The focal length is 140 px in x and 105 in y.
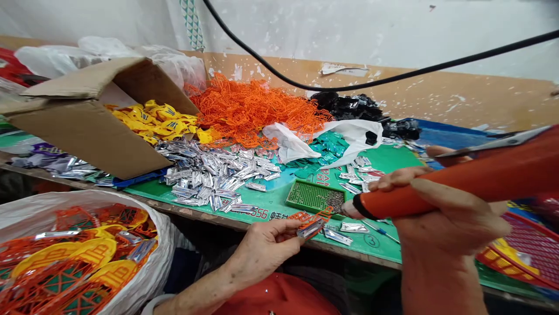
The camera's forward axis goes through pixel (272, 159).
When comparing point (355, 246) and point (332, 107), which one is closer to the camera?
point (355, 246)

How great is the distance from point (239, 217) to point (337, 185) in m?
0.291

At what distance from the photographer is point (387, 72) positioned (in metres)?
0.634

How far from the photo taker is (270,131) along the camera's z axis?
576 millimetres

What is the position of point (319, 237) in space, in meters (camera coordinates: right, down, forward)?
(0.097, 0.215, 0.286)

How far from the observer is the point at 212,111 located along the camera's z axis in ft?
1.901

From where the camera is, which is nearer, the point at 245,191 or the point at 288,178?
the point at 245,191

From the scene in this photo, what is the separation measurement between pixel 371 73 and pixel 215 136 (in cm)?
81.0

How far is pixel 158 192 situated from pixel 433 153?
0.518 m

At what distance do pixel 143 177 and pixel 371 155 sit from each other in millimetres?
761

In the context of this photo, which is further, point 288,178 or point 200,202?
point 288,178

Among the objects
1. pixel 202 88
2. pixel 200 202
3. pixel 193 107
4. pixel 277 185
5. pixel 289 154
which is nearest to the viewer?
pixel 200 202

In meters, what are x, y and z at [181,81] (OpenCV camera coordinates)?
(-0.346, -0.389, 0.520)

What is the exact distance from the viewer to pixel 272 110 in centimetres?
60.1

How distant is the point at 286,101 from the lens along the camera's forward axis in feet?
1.936

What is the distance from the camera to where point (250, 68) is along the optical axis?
76.5cm

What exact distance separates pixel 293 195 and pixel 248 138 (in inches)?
13.83

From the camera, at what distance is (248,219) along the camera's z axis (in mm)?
312

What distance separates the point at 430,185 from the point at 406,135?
779 millimetres

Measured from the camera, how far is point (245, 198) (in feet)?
1.181

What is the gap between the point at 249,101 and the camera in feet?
1.827

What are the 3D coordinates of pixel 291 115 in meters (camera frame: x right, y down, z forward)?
(0.070, -0.222, 0.531)

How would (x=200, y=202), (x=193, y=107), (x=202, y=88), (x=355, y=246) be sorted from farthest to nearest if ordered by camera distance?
(x=202, y=88)
(x=193, y=107)
(x=200, y=202)
(x=355, y=246)
